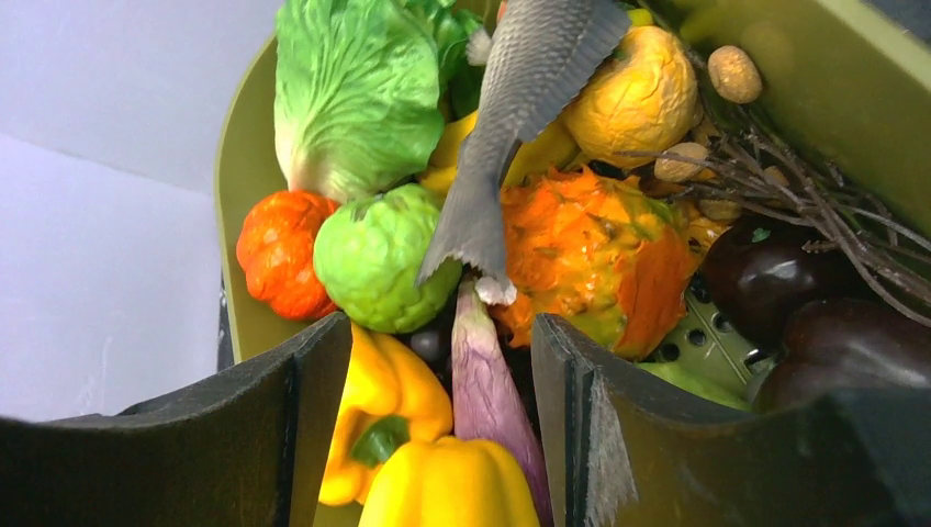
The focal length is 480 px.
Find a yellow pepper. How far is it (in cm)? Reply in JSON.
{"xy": [439, 489], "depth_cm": 15.8}
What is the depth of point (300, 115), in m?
0.269
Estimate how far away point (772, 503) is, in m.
0.043
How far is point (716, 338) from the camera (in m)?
0.246
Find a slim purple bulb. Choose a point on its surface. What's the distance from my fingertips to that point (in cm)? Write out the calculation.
Where the fingertips would meet: at (439, 323), depth ≈ 14.9 cm
Slim purple bulb: at (489, 390), depth ≈ 21.0 cm
Ahead = object depth - fingertip depth = 21.0 - 14.9 = 6.1 cm
Right of the fingertips ≈ 1.8 cm
Down from the fingertips ≈ 3.7 cm
Distance = sqrt(ahead^2 + right^2 + down^2) = sqrt(6.1^2 + 1.8^2 + 3.7^2) = 7.4 cm
